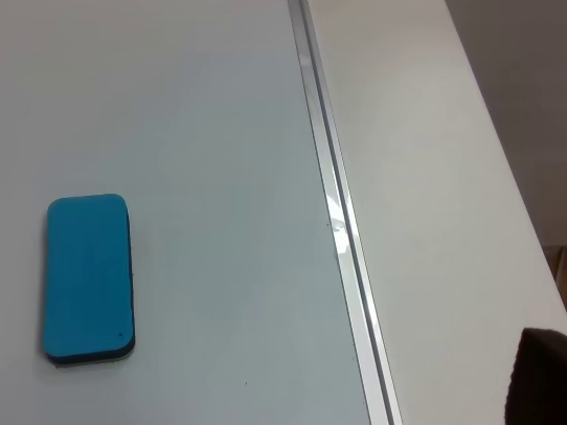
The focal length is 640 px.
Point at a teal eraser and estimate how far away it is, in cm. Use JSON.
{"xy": [87, 278], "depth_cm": 38.2}
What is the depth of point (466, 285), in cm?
42.9
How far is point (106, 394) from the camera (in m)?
0.352
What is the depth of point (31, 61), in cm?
48.3
